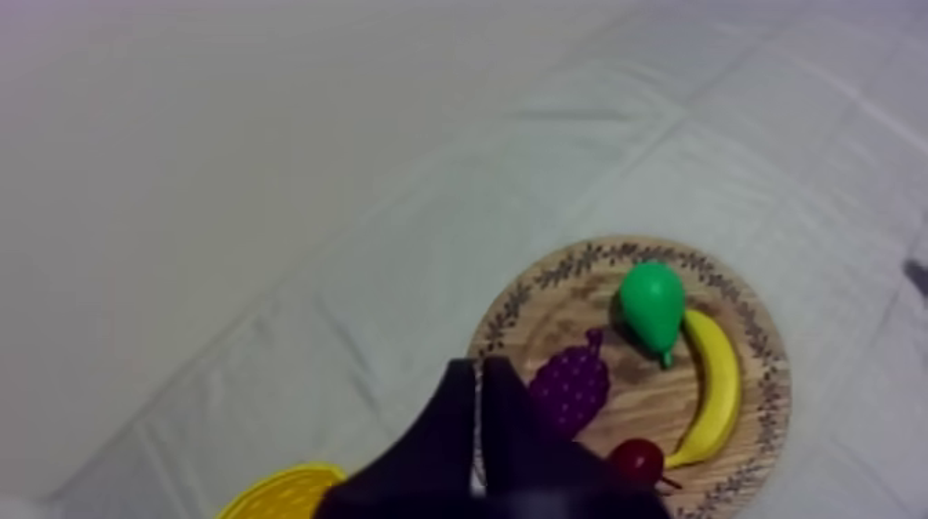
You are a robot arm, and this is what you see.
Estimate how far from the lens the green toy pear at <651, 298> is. Roughly 0.474 m
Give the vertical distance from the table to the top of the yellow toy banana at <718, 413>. Roughly 0.039 m
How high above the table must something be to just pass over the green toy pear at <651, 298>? Roughly 0.063 m
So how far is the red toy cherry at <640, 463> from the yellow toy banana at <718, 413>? Roughly 0.088 m
